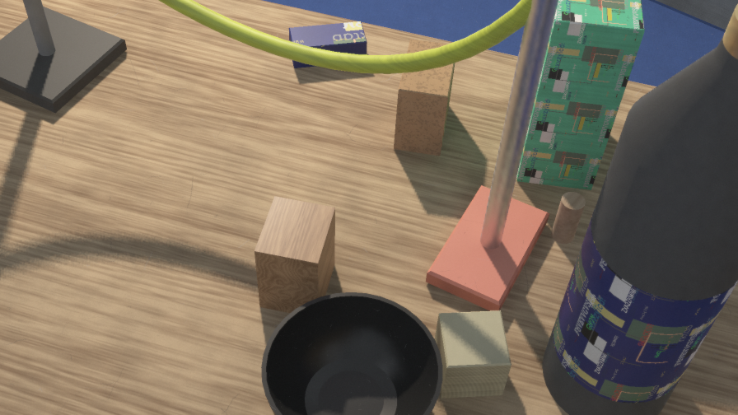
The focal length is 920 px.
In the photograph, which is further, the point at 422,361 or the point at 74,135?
the point at 74,135

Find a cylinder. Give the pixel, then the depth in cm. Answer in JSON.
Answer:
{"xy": [567, 217], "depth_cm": 69.2}

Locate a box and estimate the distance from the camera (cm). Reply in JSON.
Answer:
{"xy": [330, 39], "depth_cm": 82.8}

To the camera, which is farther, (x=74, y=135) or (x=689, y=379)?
(x=74, y=135)

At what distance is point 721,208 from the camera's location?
17.20 inches

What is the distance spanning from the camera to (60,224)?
71.0cm

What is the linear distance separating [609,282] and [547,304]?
0.167 meters

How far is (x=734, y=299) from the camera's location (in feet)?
2.255

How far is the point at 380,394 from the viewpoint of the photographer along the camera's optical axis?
0.621m

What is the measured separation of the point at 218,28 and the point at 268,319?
0.710ft

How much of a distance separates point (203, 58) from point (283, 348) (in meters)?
0.339

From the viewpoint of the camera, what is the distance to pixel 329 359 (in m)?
0.634

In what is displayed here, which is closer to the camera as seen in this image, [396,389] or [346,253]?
[396,389]

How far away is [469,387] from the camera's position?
2.017 ft

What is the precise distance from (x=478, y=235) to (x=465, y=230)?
1.1 cm

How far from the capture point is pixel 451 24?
224.9 centimetres

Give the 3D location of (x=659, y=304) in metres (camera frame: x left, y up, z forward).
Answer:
(-0.159, -0.053, 0.501)

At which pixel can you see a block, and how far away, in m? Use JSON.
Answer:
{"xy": [295, 254], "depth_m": 0.616}

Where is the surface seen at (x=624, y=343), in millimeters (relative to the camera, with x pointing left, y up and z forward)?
(-150, -80, 537)

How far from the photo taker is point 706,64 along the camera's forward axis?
1.405 feet
